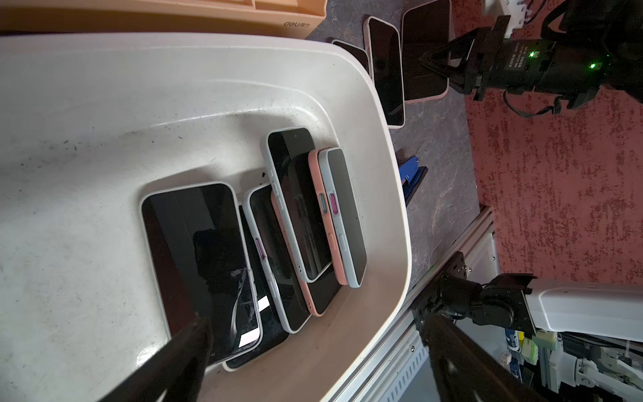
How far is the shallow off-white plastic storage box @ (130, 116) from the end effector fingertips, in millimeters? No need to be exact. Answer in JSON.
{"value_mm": 200}
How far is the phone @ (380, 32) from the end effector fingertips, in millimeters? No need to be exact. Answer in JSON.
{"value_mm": 403}
